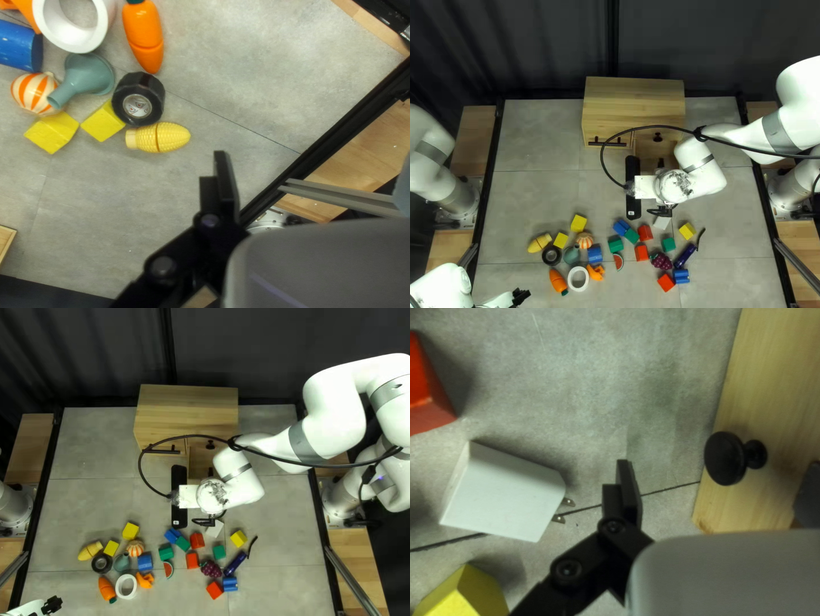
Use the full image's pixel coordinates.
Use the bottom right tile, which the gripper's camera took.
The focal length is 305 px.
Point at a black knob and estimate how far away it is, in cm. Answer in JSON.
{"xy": [724, 458], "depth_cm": 17.8}
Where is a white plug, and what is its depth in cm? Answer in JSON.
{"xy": [502, 493], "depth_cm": 14.8}
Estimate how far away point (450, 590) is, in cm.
16.8
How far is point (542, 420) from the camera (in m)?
0.16
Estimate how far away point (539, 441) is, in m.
0.17
